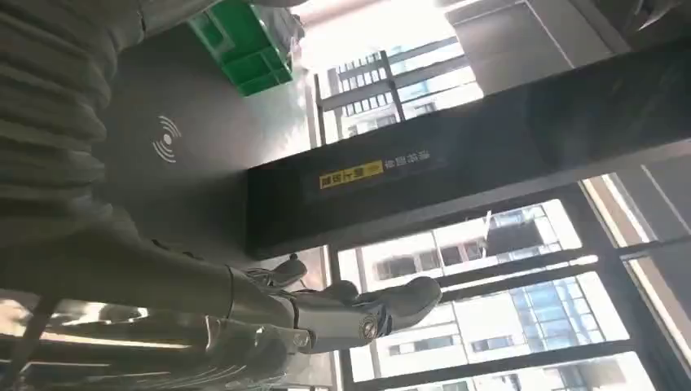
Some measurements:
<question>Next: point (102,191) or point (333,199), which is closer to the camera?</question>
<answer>Of point (102,191) and point (333,199), the lower depth value goes to point (102,191).</answer>
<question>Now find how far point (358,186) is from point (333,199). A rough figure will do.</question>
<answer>A string stretched from point (333,199) to point (358,186) would measure 3 centimetres.</answer>
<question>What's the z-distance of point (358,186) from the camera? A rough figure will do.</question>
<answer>The distance from the camera to point (358,186) is 42 centimetres.</answer>
